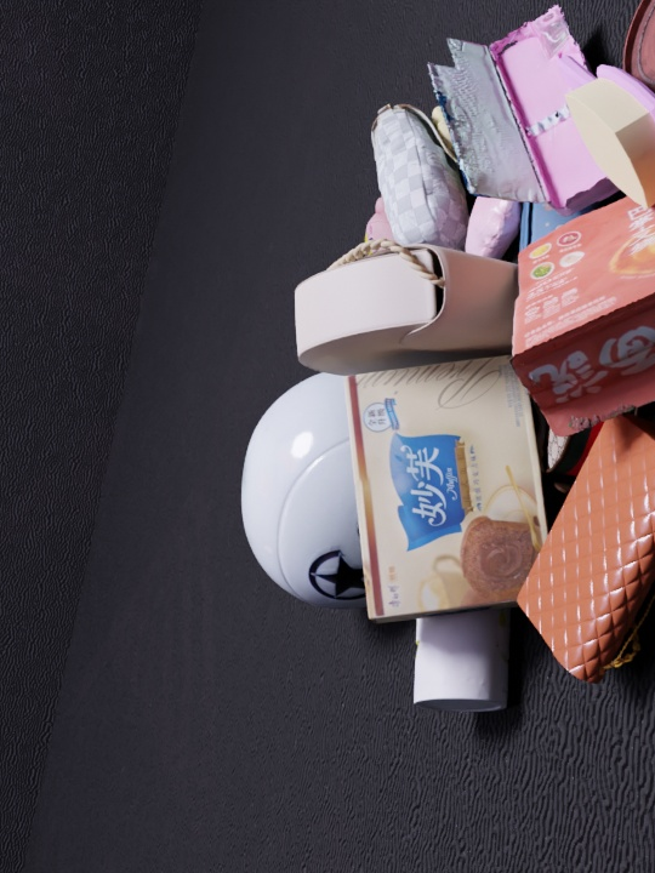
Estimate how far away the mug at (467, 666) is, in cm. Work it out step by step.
Edge pixels: (464, 611), (464, 712)
Actual span ≈ 8.7 cm
Span in pixels = 712 - 611 = 101 px
Focal length ≈ 1110 px
Depth = focal length × actual span / span in pixels = 1110 × 8.7 / 101 = 95.6 cm
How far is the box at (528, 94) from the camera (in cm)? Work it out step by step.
Edge pixels: (515, 29), (572, 212)
Actual span ≈ 17.7 cm
Span in pixels = √((572 - 515)² + (212 - 29)²) = 192 px
Depth = focal length × actual span / span in pixels = 1110 × 17.7 / 192 = 102.3 cm
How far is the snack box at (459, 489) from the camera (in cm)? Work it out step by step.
Edge pixels: (432, 365), (463, 611)
Actual span ≈ 20.6 cm
Span in pixels = √((463 - 432)² + (611 - 365)²) = 248 px
Depth = focal length × actual span / span in pixels = 1110 × 20.6 / 248 = 92.2 cm
